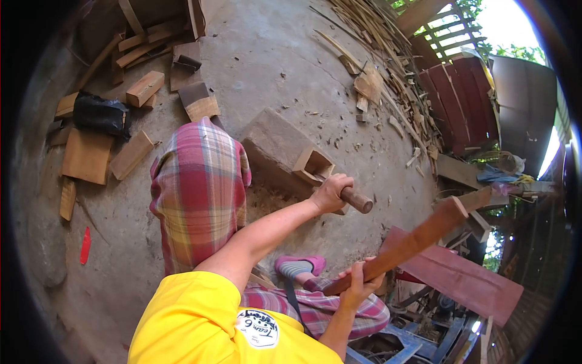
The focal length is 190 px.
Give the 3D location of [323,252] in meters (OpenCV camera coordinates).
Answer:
(0.134, 0.306, 0.825)

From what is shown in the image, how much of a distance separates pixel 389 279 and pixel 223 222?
139.2 centimetres

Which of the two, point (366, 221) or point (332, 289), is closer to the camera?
point (332, 289)

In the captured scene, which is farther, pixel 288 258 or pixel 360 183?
pixel 360 183

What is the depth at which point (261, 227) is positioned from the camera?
0.32 meters

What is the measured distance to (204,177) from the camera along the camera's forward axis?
0.555ft

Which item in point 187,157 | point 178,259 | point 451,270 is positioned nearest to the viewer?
point 187,157

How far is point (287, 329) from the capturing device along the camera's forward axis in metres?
0.21

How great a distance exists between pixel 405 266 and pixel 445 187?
152.8cm

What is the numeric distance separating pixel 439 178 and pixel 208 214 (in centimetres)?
228.2

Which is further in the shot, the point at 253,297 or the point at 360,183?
the point at 360,183

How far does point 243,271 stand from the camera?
0.23 m

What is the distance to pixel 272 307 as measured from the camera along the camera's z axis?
1.027ft

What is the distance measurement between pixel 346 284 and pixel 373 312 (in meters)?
0.21

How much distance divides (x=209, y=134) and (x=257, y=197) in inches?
20.25

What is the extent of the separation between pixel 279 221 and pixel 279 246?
407mm

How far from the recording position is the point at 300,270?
0.65 m

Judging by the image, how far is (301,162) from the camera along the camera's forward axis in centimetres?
57.8

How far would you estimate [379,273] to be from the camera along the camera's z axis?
27.5cm

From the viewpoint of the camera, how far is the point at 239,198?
24.2 cm

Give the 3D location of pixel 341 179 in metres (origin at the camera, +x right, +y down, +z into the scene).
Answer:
(0.113, -0.018, 0.438)

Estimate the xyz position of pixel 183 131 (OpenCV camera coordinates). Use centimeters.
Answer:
(-11.8, -5.8, 16.6)

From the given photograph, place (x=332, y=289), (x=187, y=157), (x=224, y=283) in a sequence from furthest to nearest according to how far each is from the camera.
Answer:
(x=332, y=289) → (x=224, y=283) → (x=187, y=157)
